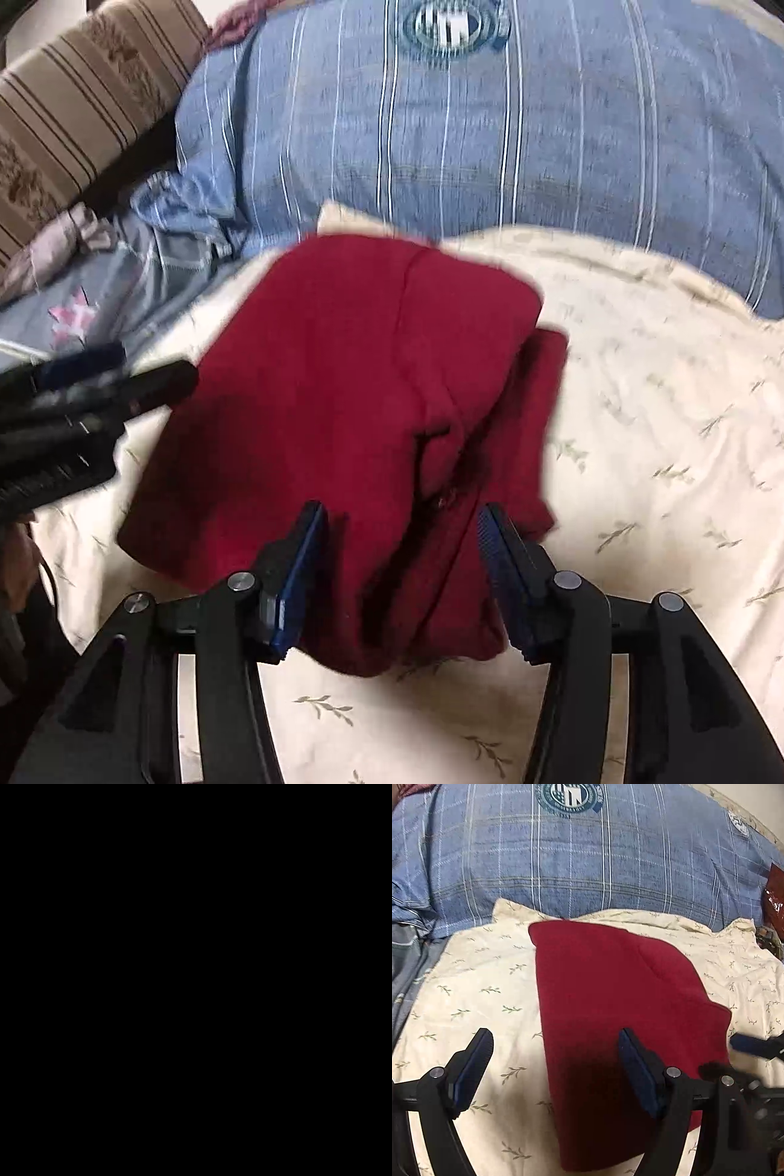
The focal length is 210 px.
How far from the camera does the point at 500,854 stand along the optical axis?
1.108 ft

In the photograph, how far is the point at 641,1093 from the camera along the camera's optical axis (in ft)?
0.252

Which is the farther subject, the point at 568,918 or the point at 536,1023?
the point at 568,918

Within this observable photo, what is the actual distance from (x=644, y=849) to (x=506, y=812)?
31.5 cm

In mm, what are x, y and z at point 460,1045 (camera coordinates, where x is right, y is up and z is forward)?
(-127, -68, 172)

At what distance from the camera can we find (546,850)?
0.355 m

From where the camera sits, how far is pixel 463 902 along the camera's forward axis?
13.95 inches

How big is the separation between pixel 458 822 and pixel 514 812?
0.438 feet

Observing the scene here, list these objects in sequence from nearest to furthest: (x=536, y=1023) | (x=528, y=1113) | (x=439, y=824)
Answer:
(x=528, y=1113) < (x=536, y=1023) < (x=439, y=824)

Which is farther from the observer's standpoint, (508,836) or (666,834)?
(666,834)

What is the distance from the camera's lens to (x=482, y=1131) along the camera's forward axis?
0.117 metres

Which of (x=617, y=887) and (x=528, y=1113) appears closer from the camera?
(x=528, y=1113)

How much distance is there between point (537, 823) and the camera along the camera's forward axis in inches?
12.98

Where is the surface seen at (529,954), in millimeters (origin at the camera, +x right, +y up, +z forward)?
(-87, 39, 296)

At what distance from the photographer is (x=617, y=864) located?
392 millimetres

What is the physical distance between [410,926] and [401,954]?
0.075 meters

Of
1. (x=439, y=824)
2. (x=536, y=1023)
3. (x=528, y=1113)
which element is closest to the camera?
(x=528, y=1113)

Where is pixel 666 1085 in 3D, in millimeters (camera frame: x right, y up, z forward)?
(33, -42, 71)

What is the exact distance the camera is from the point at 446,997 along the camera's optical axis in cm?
21.3

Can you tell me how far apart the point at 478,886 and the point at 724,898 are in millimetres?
614

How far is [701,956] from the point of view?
35.6cm

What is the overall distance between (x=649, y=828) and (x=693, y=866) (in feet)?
0.467

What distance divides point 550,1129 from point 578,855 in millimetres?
449
